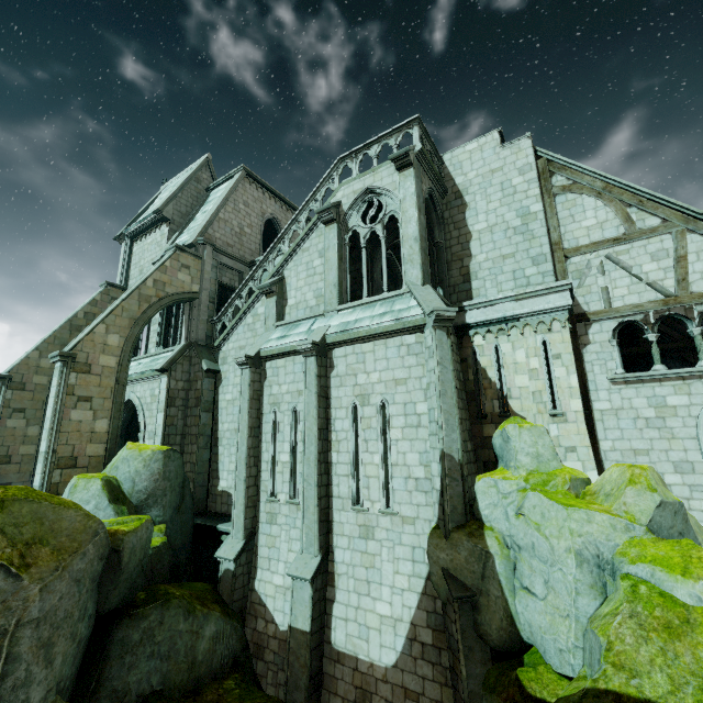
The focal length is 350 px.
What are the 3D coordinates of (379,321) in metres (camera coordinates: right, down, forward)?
(0.85, -0.91, 10.61)

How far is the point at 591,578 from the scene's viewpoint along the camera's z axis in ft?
19.0

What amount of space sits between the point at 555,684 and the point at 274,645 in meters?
7.99

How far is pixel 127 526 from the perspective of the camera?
861cm

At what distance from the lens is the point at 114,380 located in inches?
535

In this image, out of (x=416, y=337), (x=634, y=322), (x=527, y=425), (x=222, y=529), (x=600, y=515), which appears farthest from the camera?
(x=222, y=529)

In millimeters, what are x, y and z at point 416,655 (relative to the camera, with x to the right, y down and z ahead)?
(1530, 7108, 8227)

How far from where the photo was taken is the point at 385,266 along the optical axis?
1233 centimetres

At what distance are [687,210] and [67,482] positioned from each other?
21446mm

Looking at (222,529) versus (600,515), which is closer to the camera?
(600,515)

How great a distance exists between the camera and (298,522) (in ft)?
36.4

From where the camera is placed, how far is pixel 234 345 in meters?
16.1

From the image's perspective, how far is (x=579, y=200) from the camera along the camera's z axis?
40.1 ft

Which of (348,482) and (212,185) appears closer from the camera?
(348,482)

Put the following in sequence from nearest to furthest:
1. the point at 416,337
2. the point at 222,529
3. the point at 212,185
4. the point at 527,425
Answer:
the point at 527,425
the point at 416,337
the point at 222,529
the point at 212,185

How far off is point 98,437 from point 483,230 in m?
16.2

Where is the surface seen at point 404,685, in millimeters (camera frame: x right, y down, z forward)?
(1241, 7791, 8188)

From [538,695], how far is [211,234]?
20423 mm

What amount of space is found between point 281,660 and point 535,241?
50.3 feet

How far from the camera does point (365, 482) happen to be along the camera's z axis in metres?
10.1

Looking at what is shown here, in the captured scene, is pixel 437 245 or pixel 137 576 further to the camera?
pixel 437 245

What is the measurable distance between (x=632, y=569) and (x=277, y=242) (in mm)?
15120

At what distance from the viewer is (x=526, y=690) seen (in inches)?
220
